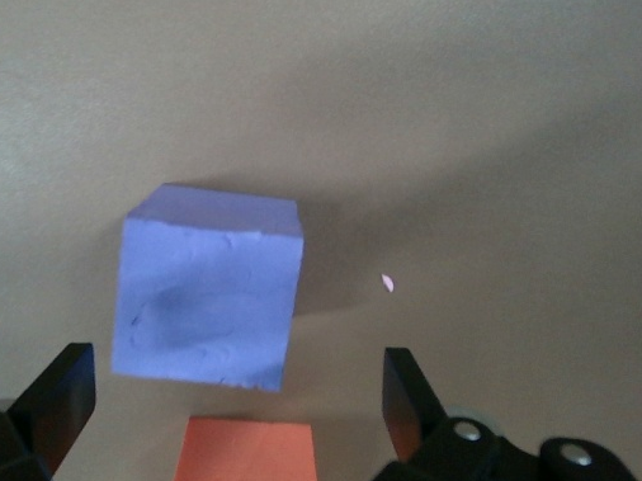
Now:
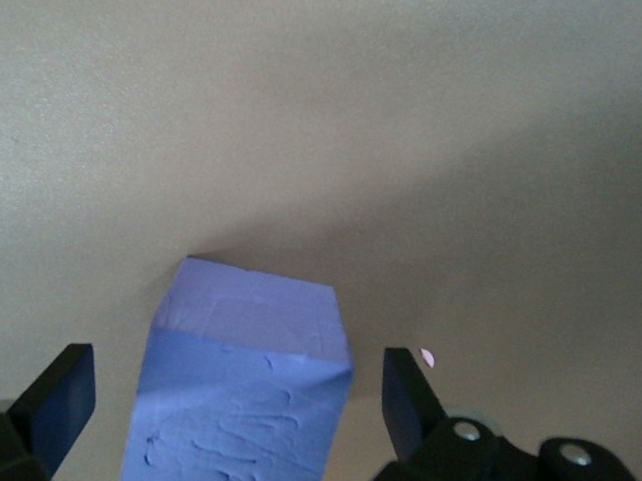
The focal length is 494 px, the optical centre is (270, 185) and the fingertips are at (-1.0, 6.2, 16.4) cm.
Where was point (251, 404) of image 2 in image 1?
[217, 282]
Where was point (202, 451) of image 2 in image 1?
[180, 328]
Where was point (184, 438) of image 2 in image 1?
[163, 318]
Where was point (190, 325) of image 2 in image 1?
[160, 218]
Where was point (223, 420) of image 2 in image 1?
[196, 299]
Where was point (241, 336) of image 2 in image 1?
[204, 222]
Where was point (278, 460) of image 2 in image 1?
[246, 332]
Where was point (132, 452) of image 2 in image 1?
[120, 335]
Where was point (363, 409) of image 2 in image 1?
[325, 321]
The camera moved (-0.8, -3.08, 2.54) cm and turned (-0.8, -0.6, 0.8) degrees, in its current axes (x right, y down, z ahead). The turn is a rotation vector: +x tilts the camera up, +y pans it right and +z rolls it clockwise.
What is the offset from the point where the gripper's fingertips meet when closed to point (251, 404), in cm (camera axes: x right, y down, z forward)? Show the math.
Match in image 1: (217, 282)
Lens distortion: small
Corrected for the turn = (217, 282) rotated by (0.8, 0.6, -0.8) degrees = (224, 275)
Parallax in y = 275 − 404 = -129 px
Pixels from centre = 275 − 185 = 90 px
Depth = (focal length × move down − pixels from centre × move ahead) ÷ parallax = (494 × (-3.08) − 90 × 2.54) ÷ (-129) = (-1521.52 − 228.6) ÷ (-129) = -1750.12 ÷ (-129) = 13.6 cm
Right of the camera = (x − centre x) × depth ÷ focal length = (251 − 270) × 13.6 ÷ 494 = -0.5 cm
Down from the camera = (y − centre y) × depth ÷ focal length = (404 − 185) × 13.6 ÷ 494 = 6.0 cm
From the fingertips = (right, down, depth) − fingertips = (-0.5, 6.0, 13.6) − (-1.0, 6.2, 16.4) = (0.5, -0.2, -2.8) cm
Between the fingers? maybe
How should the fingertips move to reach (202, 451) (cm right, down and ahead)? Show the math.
Match in image 1: (180, 328)
Lens distortion: small
Corrected for the turn = (180, 328) rotated by (0.8, 0.6, -0.8) degrees = (188, 321)
Parallax in y = 321 − 451 = -130 px
Pixels from centre = 321 − 185 = 136 px
Depth = (focal length × move down − pixels from centre × move ahead) ÷ parallax = (494 × (-3.08) − 136 × 2.54) ÷ (-130) = (-1521.52 − 345.44) ÷ (-130) = -1866.96 ÷ (-130) = 14.4 cm
Right of the camera = (x − centre x) × depth ÷ focal length = (202 − 270) × 14.4 ÷ 494 = -2.0 cm
Down from the camera = (y − centre y) × depth ÷ focal length = (451 − 185) × 14.4 ÷ 494 = 7.8 cm
From the fingertips = (right, down, depth) − fingertips = (-2.0, 7.8, 14.4) − (-1.0, 6.2, 16.4) = (-1.0, 1.6, -2.0) cm
Between the fingers? maybe
